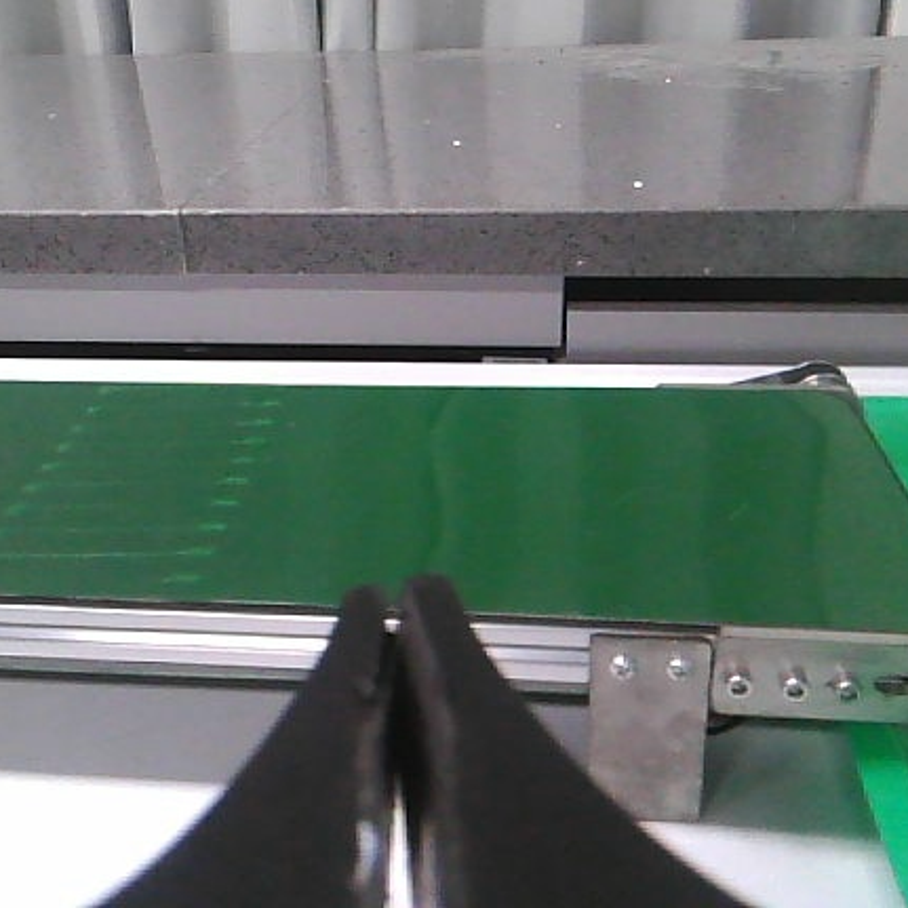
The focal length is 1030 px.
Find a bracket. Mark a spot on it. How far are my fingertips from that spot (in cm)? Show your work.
Where the fingertips would meet: pixel (410, 660), depth ~ 11.7 cm
Bracket: pixel (645, 677), depth ~ 29.1 cm
Forward = object depth - fingertip depth = 29.1 - 11.7 = 17.4 cm
Right of the fingertips ~ 6.7 cm
Down from the fingertips ~ 5.2 cm
Distance = sqrt(forward**2 + right**2 + down**2) = sqrt(17.4**2 + 6.7**2 + 5.2**2) = 19.4 cm
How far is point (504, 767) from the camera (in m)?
0.077
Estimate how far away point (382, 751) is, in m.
0.082
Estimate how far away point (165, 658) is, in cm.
32.5
